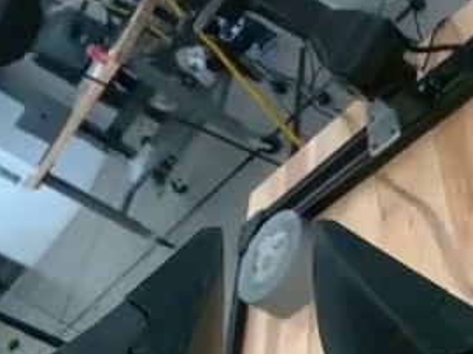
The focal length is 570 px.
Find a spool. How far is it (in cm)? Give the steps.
Position in the image: (274, 277)
Endpoints: (275, 216), (275, 316)
Span in the image = 316 - 216 = 100 px
Physical span ≈ 13.8 cm
Distance = focal length × physical span / span in the image = 570 × 13.8 / 100 = 78.7 cm
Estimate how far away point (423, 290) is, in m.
0.07
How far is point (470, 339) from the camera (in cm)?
6.2
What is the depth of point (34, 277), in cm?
482.0
